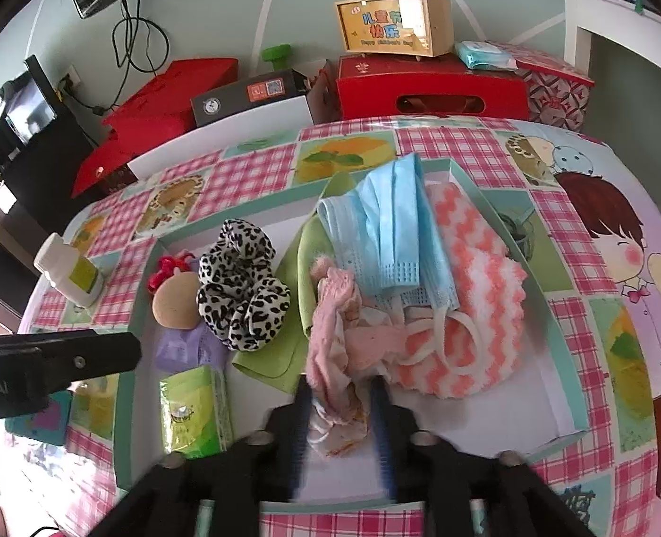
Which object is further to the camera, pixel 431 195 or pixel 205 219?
pixel 205 219

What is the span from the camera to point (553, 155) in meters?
0.254

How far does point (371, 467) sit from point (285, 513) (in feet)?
0.174

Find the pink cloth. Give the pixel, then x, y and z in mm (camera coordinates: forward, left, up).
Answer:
(333,343), at (108, -1, -28)

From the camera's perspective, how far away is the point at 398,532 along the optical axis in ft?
0.337

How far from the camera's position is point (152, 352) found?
208 millimetres

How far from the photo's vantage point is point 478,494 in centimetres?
5.4

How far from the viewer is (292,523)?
116 mm

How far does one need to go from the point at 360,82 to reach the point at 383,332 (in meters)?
0.434

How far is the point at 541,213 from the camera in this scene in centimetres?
21.0

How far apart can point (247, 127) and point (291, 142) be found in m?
0.134

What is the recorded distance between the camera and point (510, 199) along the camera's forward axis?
227mm

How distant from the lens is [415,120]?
0.337 metres

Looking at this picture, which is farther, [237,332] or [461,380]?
[237,332]

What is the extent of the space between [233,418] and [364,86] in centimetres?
47.9

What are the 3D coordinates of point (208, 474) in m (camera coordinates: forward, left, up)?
(0.061, 0.035, -0.056)

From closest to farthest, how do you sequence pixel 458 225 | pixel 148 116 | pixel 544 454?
pixel 544 454
pixel 458 225
pixel 148 116

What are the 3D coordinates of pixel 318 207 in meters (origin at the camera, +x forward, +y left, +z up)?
(0.184, 0.007, 0.040)
